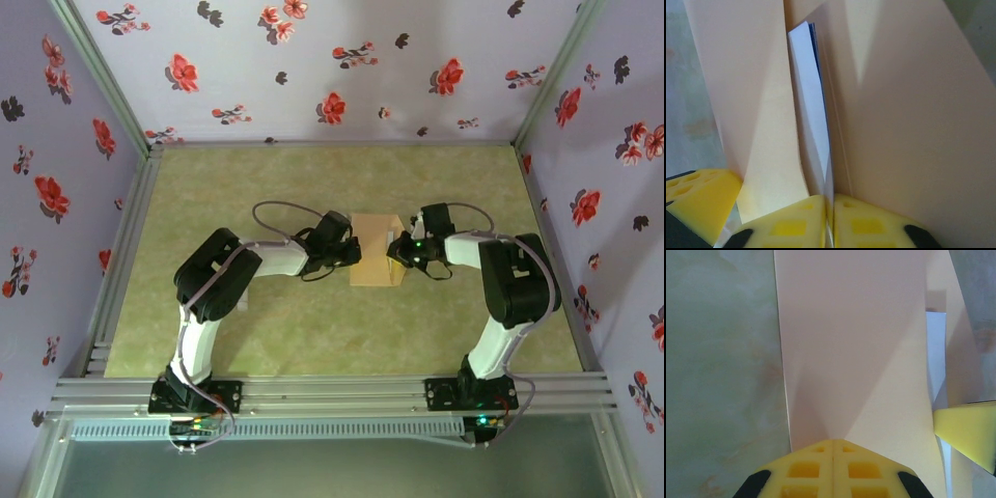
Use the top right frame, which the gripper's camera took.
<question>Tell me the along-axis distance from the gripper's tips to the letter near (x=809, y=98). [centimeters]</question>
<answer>0.9 centimeters</answer>
